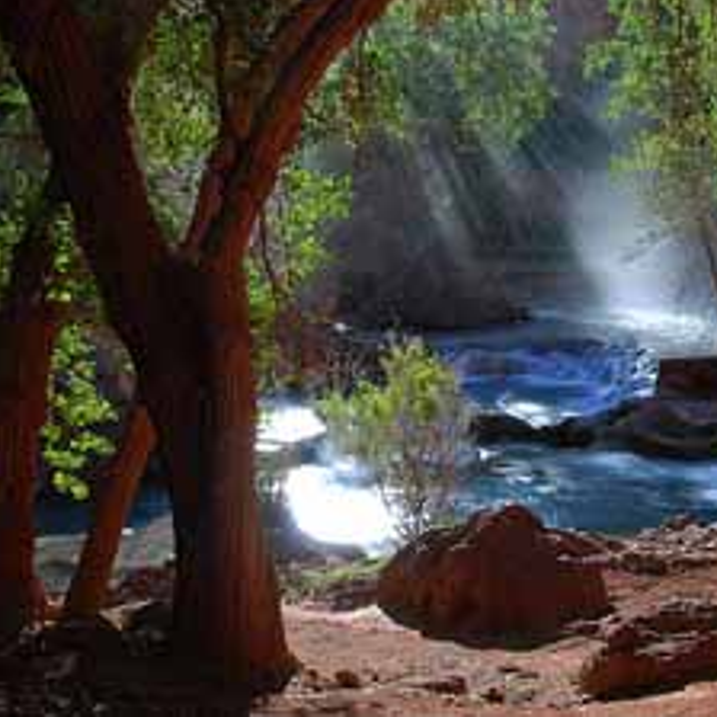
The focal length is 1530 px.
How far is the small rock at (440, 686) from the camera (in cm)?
732.8
